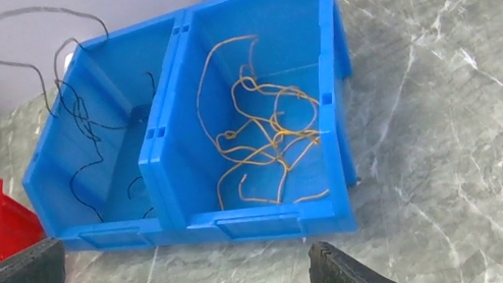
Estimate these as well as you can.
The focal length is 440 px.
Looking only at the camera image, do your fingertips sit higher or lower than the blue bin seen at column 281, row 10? lower
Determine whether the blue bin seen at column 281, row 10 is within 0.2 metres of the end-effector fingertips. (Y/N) N
